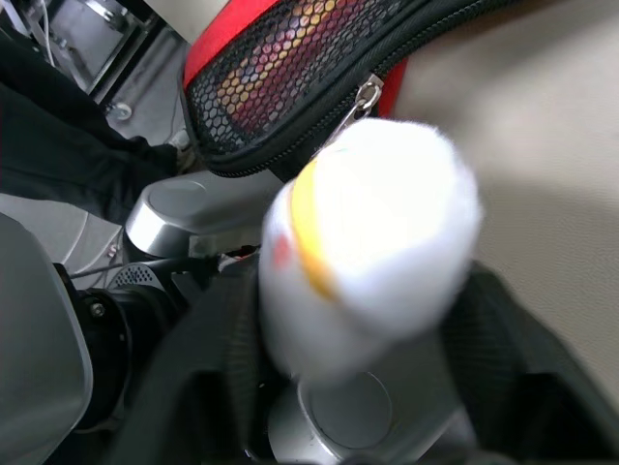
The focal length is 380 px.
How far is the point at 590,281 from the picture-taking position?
0.356ft

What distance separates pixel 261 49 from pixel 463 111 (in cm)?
8.1

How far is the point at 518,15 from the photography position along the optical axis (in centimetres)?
12.9

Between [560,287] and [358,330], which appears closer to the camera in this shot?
[358,330]

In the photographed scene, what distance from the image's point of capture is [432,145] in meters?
0.07

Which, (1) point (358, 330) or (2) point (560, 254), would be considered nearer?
(1) point (358, 330)

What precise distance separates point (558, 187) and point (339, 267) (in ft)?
0.30

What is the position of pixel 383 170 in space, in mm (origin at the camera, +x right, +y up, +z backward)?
(14, 11, -68)

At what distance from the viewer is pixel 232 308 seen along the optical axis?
0.07 m

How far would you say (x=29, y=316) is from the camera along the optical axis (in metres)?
0.12

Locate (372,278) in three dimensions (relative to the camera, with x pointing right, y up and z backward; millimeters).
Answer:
(11, -7, -63)

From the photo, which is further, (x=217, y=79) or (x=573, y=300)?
(x=217, y=79)

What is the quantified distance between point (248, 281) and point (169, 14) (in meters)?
0.24

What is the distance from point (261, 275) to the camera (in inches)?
3.11

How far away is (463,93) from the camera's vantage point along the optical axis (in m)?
0.13

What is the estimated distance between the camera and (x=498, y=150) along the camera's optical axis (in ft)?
0.42

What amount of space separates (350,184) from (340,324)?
2.5 centimetres

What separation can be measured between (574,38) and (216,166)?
0.13 m

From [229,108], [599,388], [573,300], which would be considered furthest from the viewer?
[229,108]

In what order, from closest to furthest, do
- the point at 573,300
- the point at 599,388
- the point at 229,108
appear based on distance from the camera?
the point at 599,388 < the point at 573,300 < the point at 229,108

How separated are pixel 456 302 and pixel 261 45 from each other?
12.7 cm

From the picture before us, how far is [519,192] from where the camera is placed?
122mm

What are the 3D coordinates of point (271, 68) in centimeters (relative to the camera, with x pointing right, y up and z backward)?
(-1.3, 6.4, -14.8)
